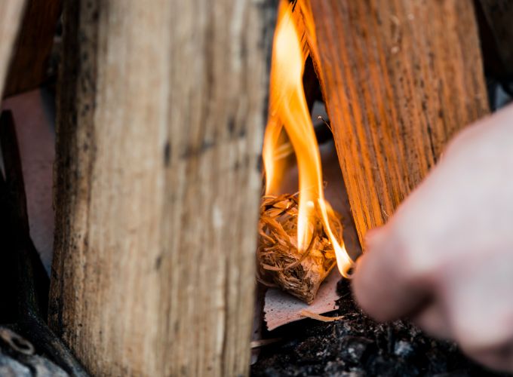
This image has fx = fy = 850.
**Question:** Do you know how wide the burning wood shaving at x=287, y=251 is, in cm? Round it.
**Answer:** 3

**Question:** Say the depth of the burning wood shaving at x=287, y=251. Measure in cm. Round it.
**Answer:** 29

